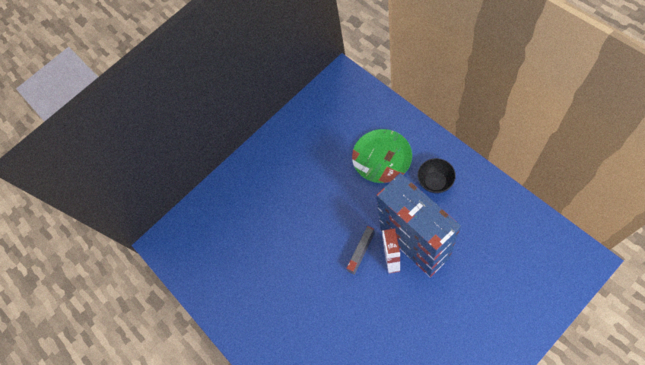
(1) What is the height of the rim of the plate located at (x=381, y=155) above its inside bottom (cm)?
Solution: 1.0 centimetres
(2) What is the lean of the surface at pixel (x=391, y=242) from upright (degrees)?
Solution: 90°
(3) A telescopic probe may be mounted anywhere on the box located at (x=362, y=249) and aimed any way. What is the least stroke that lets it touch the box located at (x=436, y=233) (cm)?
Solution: 1.6 centimetres
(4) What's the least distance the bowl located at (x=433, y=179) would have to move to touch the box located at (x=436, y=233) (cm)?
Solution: 7.5 centimetres
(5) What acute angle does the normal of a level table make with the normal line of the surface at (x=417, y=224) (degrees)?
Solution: 0°
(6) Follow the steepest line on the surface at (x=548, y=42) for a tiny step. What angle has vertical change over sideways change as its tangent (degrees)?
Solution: 90°
